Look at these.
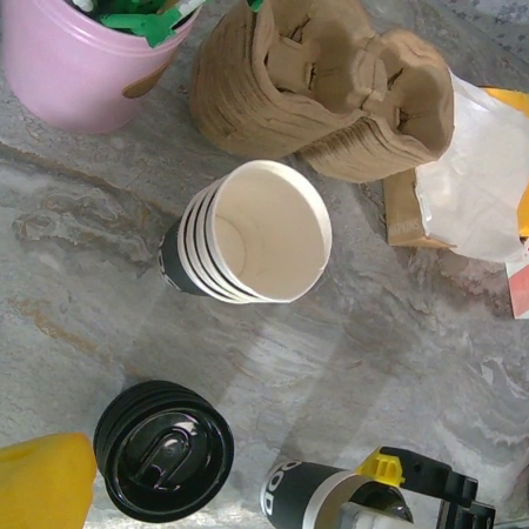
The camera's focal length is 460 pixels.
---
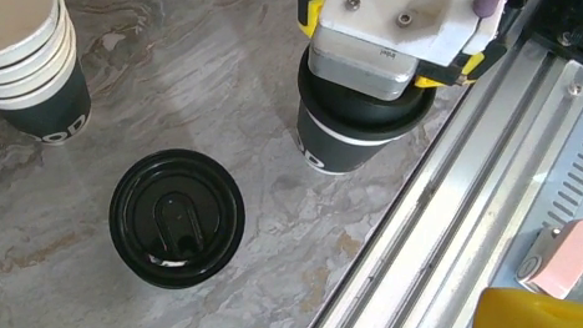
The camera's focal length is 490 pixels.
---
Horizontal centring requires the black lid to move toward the right.
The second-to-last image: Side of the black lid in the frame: left.
